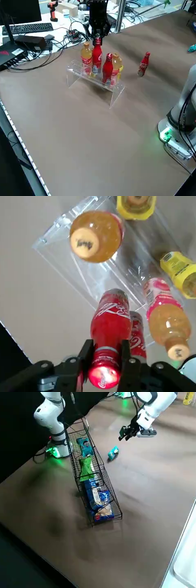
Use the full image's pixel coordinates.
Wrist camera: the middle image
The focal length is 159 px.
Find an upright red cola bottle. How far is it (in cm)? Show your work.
Location: (112, 322)
Edge pixels: (91, 337), (129, 339)
Apparent span = √((129 − 91)² + (339 − 337)²) = 38 px
Actual span ≈ 4.0 cm
Depth = focal length × actual span / apparent span = 159 × 4.0 / 38 = 16.7 cm
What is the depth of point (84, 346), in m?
0.130
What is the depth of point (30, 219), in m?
0.427
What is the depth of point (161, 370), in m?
0.096
